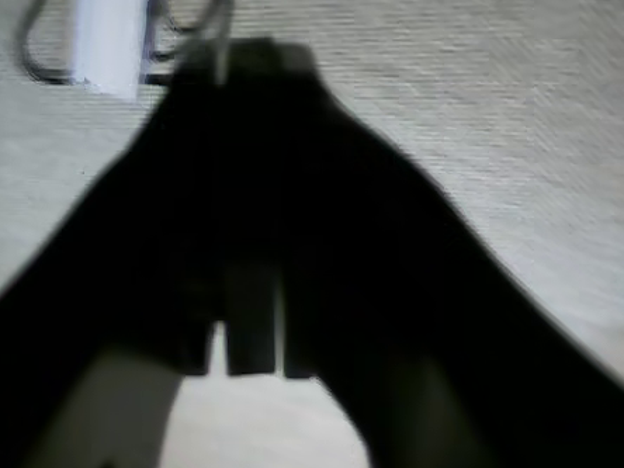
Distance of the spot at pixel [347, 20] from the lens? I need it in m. It's roughly 0.676 meters from the lens.
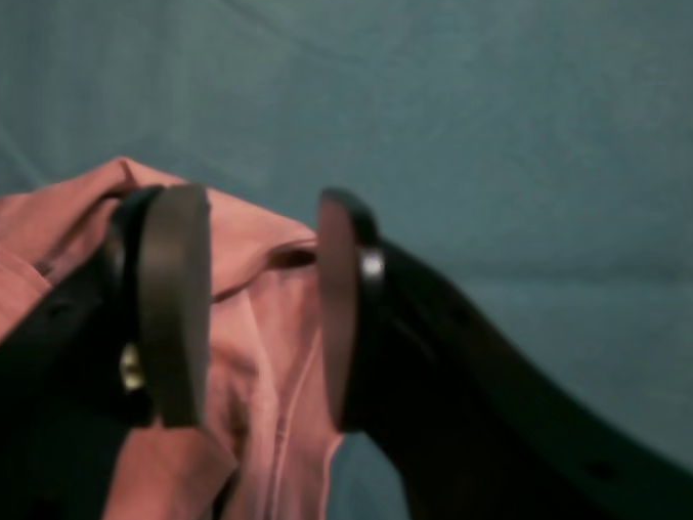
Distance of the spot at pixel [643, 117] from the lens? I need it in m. It's roughly 0.189 meters from the lens.
